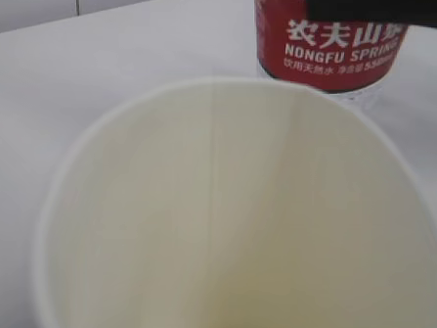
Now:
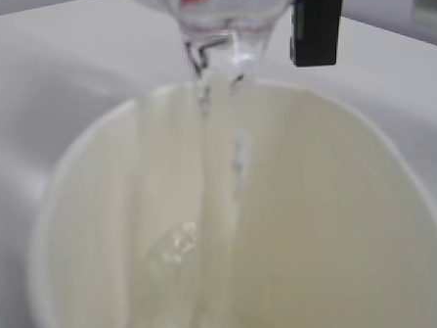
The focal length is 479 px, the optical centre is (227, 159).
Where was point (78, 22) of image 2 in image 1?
[187, 13]
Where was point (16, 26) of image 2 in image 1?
[133, 18]
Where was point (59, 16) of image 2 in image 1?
[169, 8]
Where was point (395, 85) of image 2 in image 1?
out of view
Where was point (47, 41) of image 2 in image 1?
[162, 31]
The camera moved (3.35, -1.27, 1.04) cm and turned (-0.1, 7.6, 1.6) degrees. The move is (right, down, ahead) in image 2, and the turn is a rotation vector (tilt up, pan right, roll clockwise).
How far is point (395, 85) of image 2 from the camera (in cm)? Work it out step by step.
Same point in image 1: out of view, so can't triangulate
Depth ≈ 44.2 cm
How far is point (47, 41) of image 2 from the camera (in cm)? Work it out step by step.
Same point in image 1: (162, 31)
Lens distortion: small
Without the rotation = (162, 31) rotated by (0.1, -7.6, -1.6) degrees = (92, 29)
Parallax in x = 92 - 47 = 45 px
Pixels from centre = 92 - 227 = -135 px
Depth = (focal length × move right - pixels from centre × move ahead) / parallax = (479 × 3.35 - (-135) × 1.04) / 45 = (1604.65 - (-140.4)) / 45 = 1745.05 / 45 = 38.8 cm
